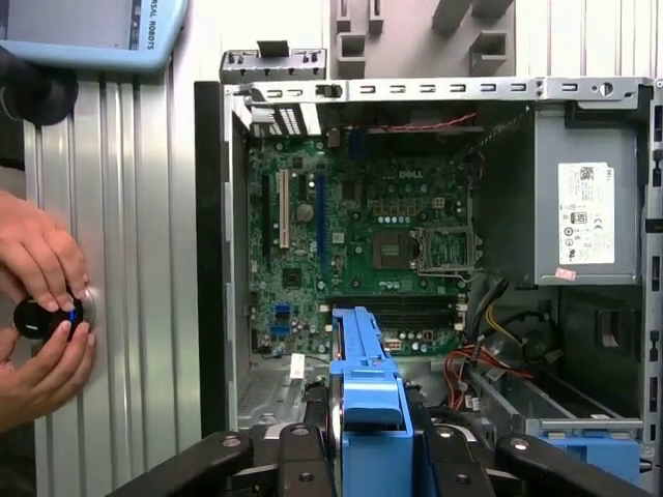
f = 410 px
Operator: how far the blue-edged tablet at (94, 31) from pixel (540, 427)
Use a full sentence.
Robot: The Euclidean distance from the blue-edged tablet at (94, 31) to pixel (540, 427) measures 57.7 centimeters.
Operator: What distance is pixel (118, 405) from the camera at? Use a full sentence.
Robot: The distance between the camera and pixel (118, 405) comes out to 48.5 centimeters.
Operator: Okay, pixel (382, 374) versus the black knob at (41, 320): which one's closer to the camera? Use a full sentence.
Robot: In the comparison between pixel (382, 374) and the black knob at (41, 320), the closer to the camera is pixel (382, 374).
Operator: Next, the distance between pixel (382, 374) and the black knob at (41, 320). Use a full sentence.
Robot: The distance from pixel (382, 374) to the black knob at (41, 320) is 44.7 centimeters.
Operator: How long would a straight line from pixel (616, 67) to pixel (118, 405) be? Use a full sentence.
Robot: As the crow flies, pixel (616, 67) to pixel (118, 405) is 70.0 centimeters.
